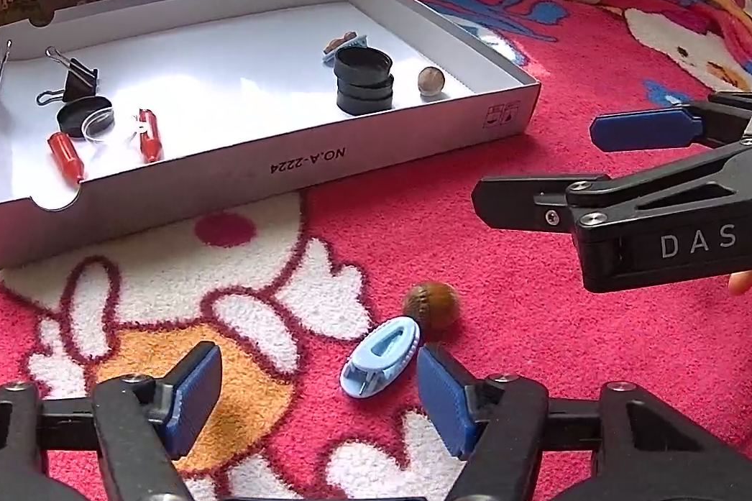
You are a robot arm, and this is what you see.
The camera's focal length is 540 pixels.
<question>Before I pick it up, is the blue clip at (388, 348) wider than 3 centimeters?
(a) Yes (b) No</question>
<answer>b</answer>
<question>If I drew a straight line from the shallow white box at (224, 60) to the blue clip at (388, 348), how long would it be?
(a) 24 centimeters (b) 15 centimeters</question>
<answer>a</answer>
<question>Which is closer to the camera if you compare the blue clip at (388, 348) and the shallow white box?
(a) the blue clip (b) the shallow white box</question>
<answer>a</answer>
